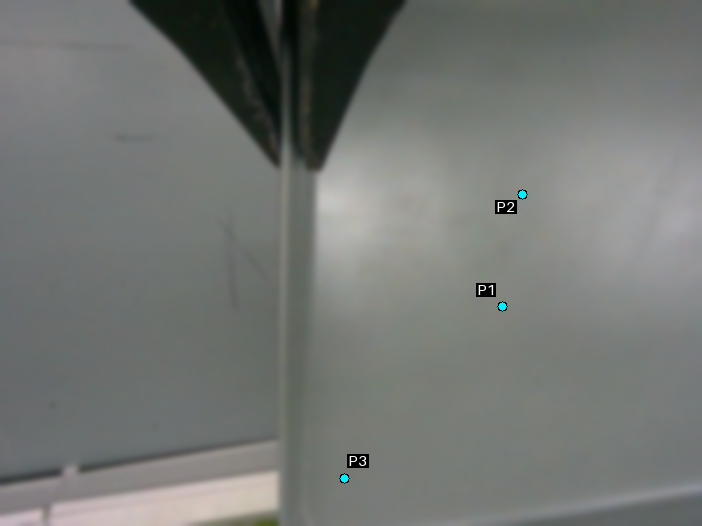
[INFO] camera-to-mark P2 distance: 12.0 cm
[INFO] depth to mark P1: 13.4 cm
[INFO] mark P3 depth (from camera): 15.1 cm
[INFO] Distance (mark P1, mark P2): 3.5 cm
